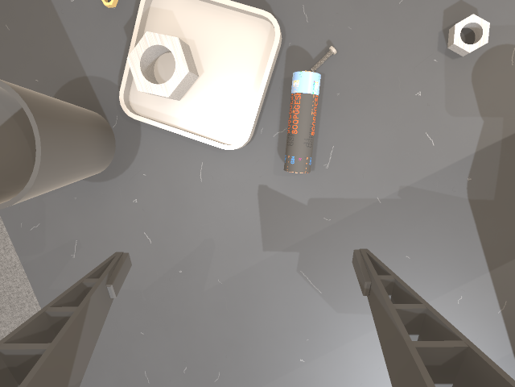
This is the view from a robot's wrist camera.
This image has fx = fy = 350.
- How far does the tray at (x=222, y=65) sit from the gripper fingertips?
- about 16cm
- How far does the nut at (x=148, y=60) sit from the gripper fingertips?
- about 18cm
- How far does the nut at (x=478, y=30) sit from the gripper fingertips?
- about 21cm
- How far does the bolt at (x=324, y=58) sit from the gripper fingertips?
- about 16cm
- How far does the battery at (x=302, y=122) sit from the gripper fingertips?
- about 12cm
- How far does the cup at (x=59, y=143) sit from the gripper fingertips?
- about 14cm
- from the fingertips, is the spot at pixel (x=306, y=318) under 35cm away
- yes
